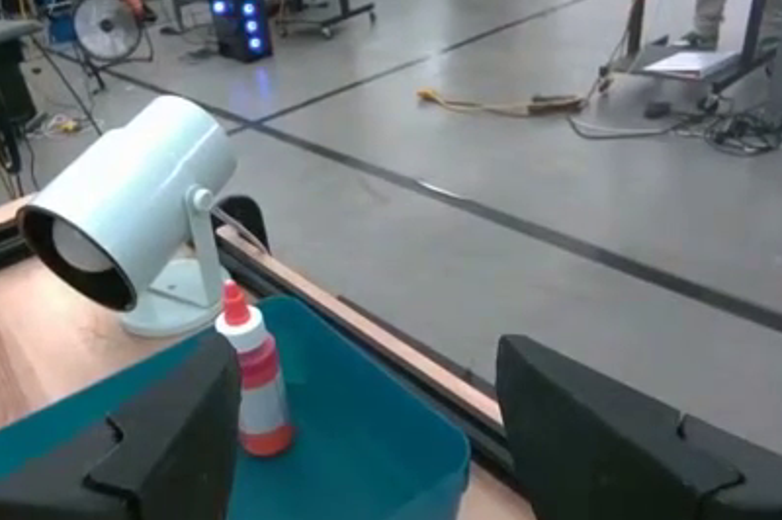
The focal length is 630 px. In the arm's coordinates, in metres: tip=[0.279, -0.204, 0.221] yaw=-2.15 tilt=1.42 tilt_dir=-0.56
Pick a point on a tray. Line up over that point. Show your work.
Tray: pixel (347, 464)
Going straight down, the gripper lands: below the image
Gap right in the image ≈ -0.011 m
Gap up in the image ≈ 0.184 m
Image right, in the arm's axes = (cos(yaw), sin(yaw)) = (cos(-2.15), sin(-2.15)) = (-0.547, -0.837)
Image up, in the arm's axes = (-sin(yaw), cos(yaw)) = (0.837, -0.547)
Move = gap right × image right + gap up × image up = -0.011 × (-0.547, -0.837) + 0.184 × (0.837, -0.547) = (0.160, -0.091) m
New position = tip + move = (0.279, -0.204) + (0.160, -0.091) = (0.439, -0.295) m
Length of the move = √(0.160² + (-0.091)²) = 0.184 m
Lined up already (within 0.02 m)? 0.184 ≥ 0.02, so no
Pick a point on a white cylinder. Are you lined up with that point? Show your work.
White cylinder: pixel (133, 210)
Going straight down, the gripper lands: below the image
Gap right in the image ≈ -0.147 m
Gap up in the image ≈ 0.318 m
Image right, in the arm's axes = (cos(yaw), sin(yaw)) = (cos(-2.15), sin(-2.15)) = (-0.547, -0.837)
Image up, in the arm's axes = (-sin(yaw), cos(yaw)) = (0.837, -0.547)
Move = gap right × image right + gap up × image up = -0.147 × (-0.547, -0.837) + 0.318 × (0.837, -0.547) = (0.347, -0.051) m
New position = tip + move = (0.279, -0.204) + (0.347, -0.051) = (0.626, -0.255) m
Length of the move = √(0.347² + (-0.051)²) = 0.351 m
Lined up (within 0.02 m)? 0.351 ≥ 0.02, so no
